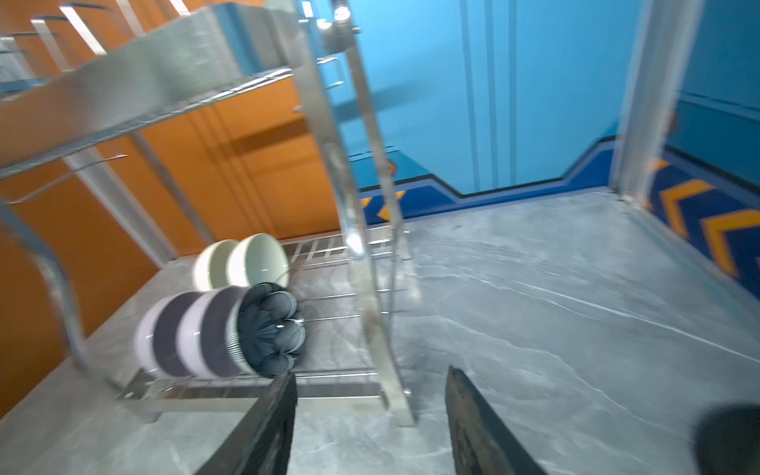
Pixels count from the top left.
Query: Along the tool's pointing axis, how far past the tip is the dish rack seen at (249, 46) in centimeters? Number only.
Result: 11.3
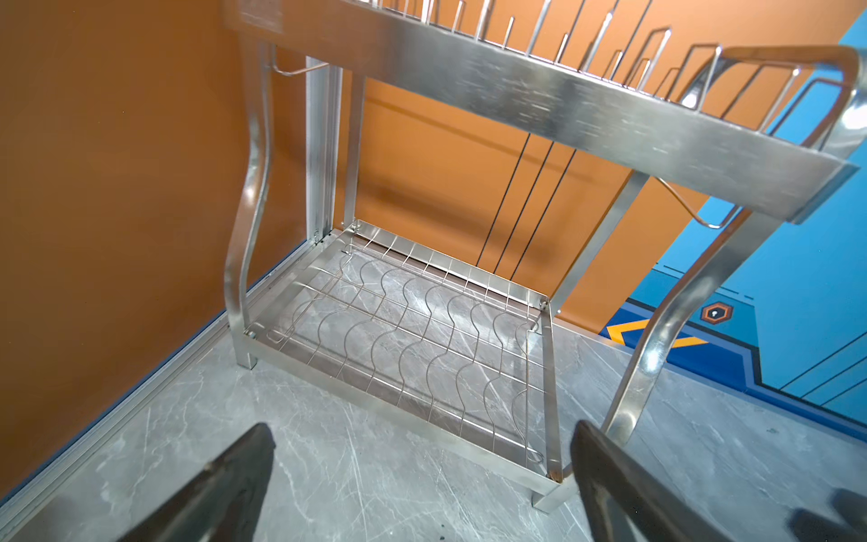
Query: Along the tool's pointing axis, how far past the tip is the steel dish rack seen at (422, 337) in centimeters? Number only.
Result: 31.5
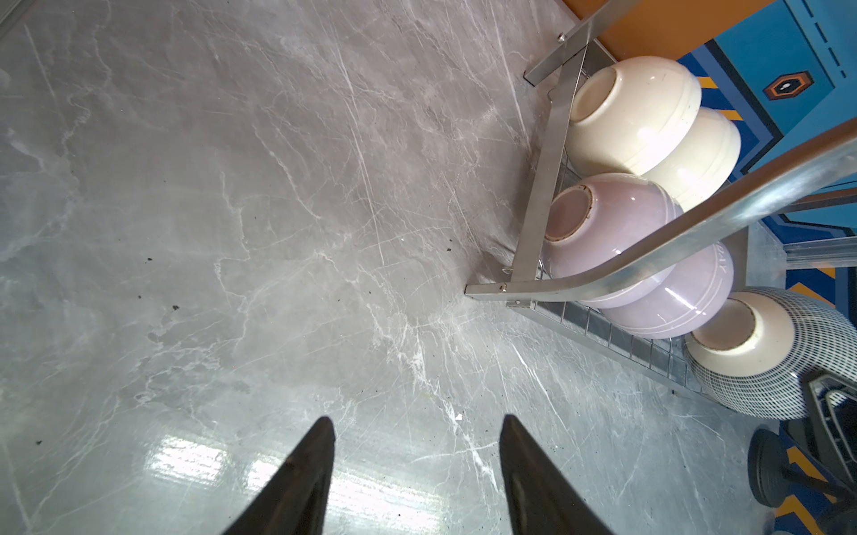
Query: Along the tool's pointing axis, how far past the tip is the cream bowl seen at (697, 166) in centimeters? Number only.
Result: 21.8
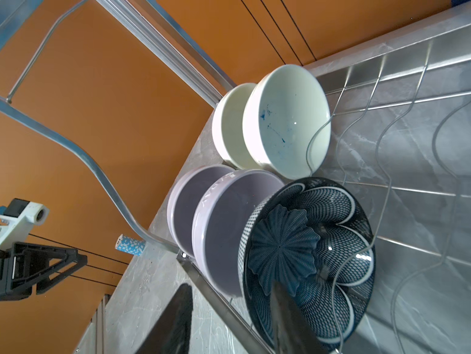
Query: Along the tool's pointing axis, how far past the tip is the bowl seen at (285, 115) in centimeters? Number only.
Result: 21.1
